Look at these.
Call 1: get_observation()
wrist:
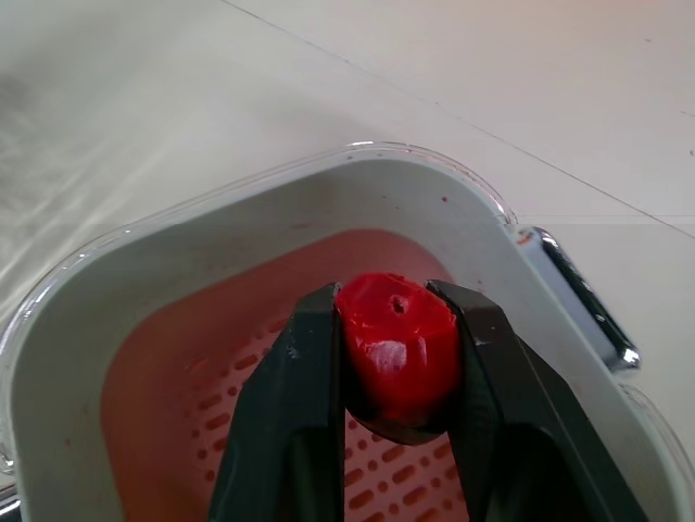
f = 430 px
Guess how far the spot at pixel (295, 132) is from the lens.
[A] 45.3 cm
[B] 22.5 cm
B
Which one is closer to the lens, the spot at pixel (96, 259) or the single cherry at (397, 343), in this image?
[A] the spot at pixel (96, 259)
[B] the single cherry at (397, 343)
B
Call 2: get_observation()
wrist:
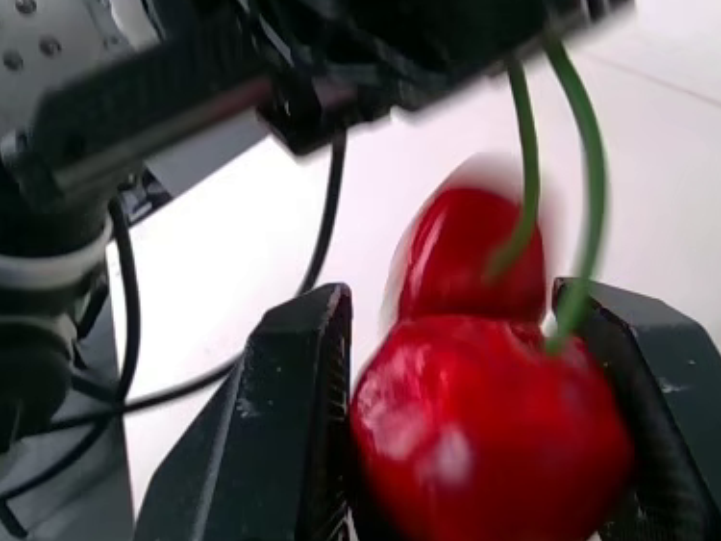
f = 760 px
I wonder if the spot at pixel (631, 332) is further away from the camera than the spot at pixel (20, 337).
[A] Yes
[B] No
B
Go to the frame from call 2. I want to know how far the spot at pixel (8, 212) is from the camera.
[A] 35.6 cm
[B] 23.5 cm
B
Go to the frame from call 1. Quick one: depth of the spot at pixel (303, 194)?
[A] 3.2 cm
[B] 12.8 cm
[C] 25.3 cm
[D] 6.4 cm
B
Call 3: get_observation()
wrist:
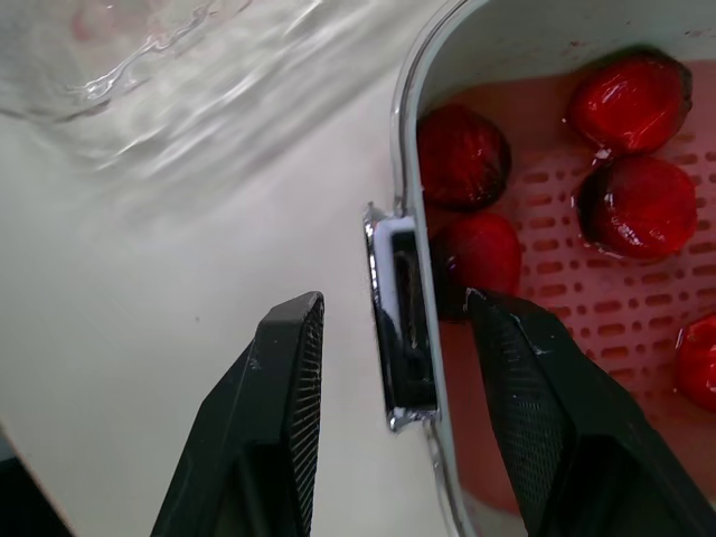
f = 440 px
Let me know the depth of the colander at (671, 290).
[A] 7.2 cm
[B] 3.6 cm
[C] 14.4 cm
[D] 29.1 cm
C
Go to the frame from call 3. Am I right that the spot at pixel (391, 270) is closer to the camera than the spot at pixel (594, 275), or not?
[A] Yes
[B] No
A
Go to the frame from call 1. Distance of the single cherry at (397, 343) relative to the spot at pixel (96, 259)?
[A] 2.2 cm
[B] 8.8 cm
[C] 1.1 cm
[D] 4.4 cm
B
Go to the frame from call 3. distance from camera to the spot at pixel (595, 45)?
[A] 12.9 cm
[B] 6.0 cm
A
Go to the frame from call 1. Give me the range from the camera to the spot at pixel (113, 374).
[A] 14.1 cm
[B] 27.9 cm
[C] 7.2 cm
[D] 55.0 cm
A
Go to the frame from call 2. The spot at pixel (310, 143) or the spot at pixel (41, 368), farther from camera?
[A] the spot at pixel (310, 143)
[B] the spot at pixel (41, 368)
B
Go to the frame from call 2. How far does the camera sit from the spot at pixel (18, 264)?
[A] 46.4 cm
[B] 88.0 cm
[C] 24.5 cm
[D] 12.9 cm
C
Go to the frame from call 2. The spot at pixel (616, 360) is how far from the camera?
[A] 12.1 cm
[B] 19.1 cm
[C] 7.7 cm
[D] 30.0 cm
C
